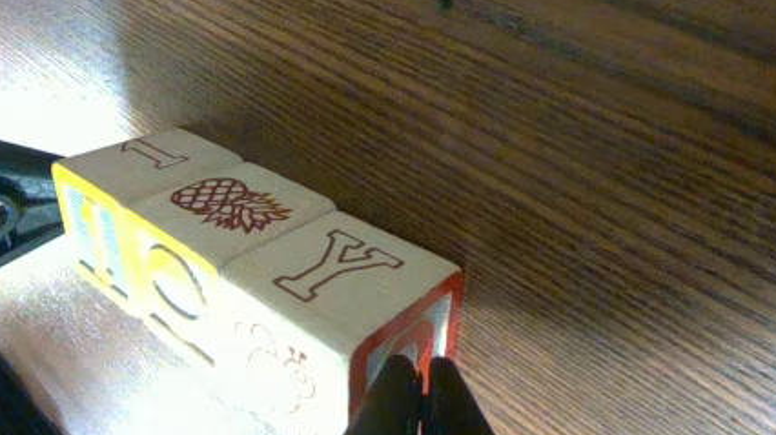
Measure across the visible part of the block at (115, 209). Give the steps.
True size ~ 3.7 cm
Opposite edges: (79, 264), (168, 131)
Size in the image = sqrt((168 - 79)**2 + (264 - 131)**2) = 160 px
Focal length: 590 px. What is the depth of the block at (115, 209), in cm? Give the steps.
Depth = focal length * true size / size in the image = 590 * 3.7 / 160 = 13.6 cm
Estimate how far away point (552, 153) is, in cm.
9.0
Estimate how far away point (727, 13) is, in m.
0.071
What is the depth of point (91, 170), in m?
0.127
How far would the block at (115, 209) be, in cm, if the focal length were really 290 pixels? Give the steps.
Depth = focal length * true size / size in the image = 290 * 3.7 / 160 = 6.7 cm
